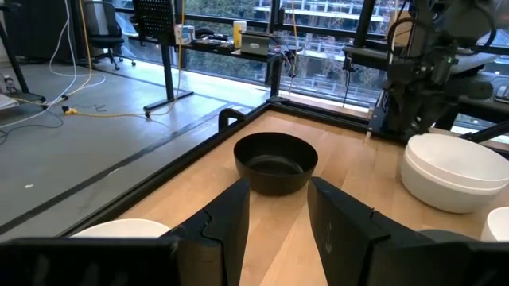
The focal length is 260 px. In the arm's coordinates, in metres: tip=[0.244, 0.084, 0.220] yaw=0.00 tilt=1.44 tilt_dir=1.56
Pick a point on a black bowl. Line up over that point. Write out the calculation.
Black bowl: at (276, 158)
Spot straight below the gripper: below the picture
Gap right in the picture ~ 0.050 m
Gap up in the picture ~ 0.394 m
Picture right, in the arm's axes = (cos(yaw), sin(yaw)) = (cos(0.00), sin(0.00)) = (1.000, 0.000)
Picture up, in the arm's axes = (-sin(yaw), cos(yaw)) = (0.000, 1.000)
Move = gap right * picture right + gap up * picture up = 0.050 * (1.000, 0.000) + 0.394 * (0.000, 1.000) = (0.050, 0.394) m
Target = tip + move = (0.244, 0.084) + (0.050, 0.394) = (0.294, 0.478) m
Distance to move = sqrt(0.050**2 + 0.394**2) = 0.397 m
Lined up before the move (within 0.02 m)? 0.397 >= 0.02, so no
